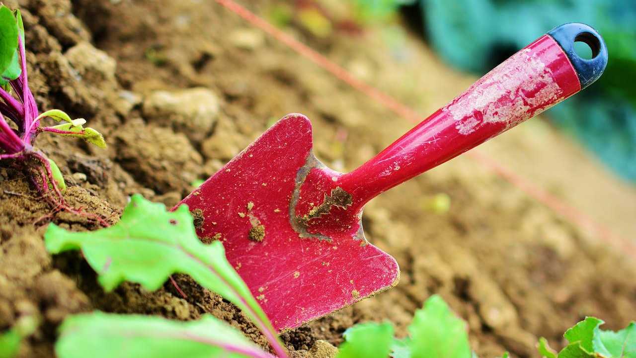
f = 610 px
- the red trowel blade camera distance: 31.4cm
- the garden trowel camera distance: 31.9cm
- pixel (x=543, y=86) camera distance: 28.2cm
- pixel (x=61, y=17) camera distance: 38.7cm
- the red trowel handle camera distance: 28.8cm
